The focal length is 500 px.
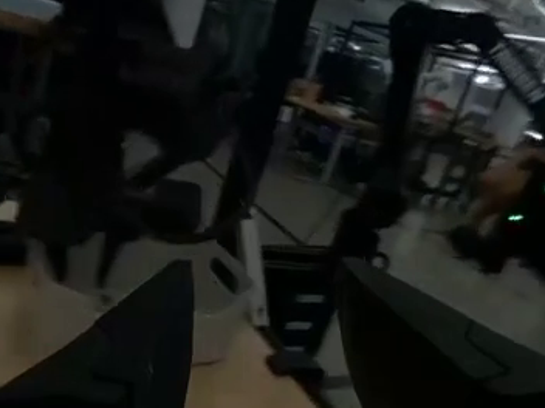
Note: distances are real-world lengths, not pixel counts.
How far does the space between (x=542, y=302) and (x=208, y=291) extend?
3.981 m

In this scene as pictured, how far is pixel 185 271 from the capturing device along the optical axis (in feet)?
0.314

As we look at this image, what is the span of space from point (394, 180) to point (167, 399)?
69.8 centimetres

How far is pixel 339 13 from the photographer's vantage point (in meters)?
4.783

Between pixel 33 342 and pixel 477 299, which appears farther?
pixel 477 299

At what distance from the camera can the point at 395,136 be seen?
0.736 metres

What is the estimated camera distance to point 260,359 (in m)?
0.514

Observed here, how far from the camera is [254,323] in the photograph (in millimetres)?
571

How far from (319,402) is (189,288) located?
0.424 m

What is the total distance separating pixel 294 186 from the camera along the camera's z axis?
4229mm

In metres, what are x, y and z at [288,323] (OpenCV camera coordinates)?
(0.021, 0.172, 0.732)

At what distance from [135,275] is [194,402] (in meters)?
0.168

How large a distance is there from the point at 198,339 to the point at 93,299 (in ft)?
0.355

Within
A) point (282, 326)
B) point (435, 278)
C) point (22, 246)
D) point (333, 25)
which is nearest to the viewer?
point (22, 246)

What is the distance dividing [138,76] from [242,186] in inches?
11.70

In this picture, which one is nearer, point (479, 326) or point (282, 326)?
point (479, 326)

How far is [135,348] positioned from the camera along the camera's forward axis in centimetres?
6.5

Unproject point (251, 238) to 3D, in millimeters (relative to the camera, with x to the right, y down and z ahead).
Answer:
(-28, 43, 620)

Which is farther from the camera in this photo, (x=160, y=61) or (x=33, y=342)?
(x=33, y=342)

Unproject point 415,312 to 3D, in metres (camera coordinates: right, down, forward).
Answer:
(0.022, 0.017, 0.079)

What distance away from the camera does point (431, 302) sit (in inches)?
3.30

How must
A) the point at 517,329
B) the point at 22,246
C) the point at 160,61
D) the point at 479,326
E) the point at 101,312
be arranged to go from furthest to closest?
1. the point at 517,329
2. the point at 22,246
3. the point at 101,312
4. the point at 160,61
5. the point at 479,326

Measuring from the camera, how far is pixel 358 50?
15.866 feet
